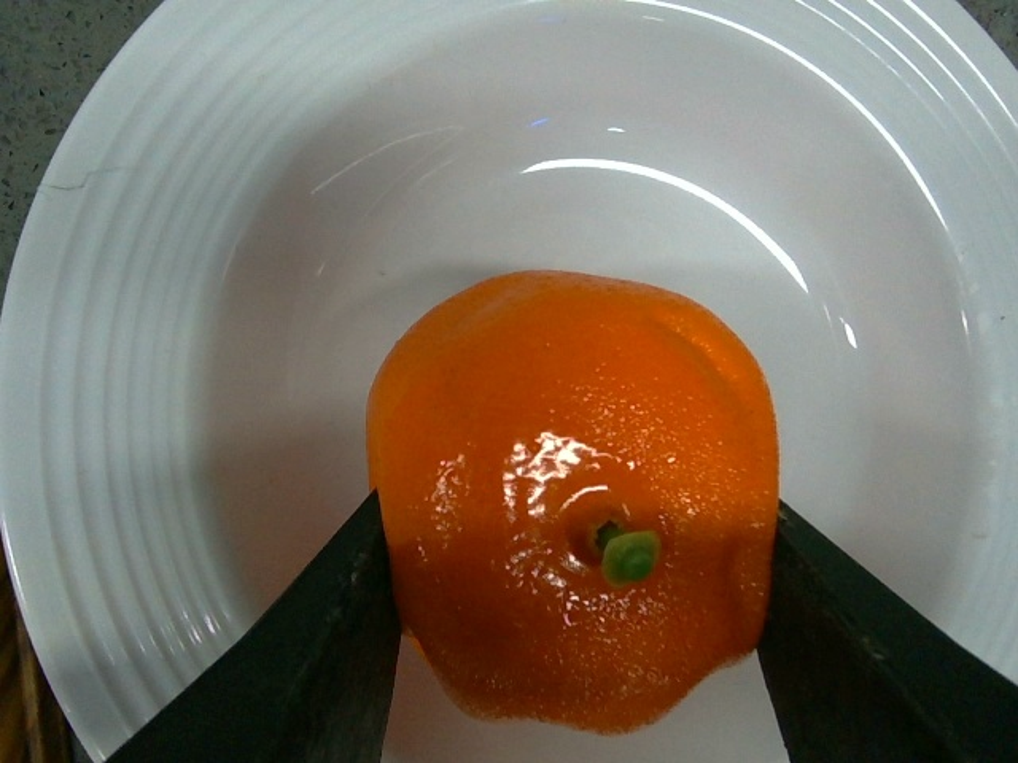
How wide does the orange measure (cm)? Format: JSON
=> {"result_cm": 5.3}
What's the camera's distance to the orange (cm)? Format: JSON
=> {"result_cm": 8.0}
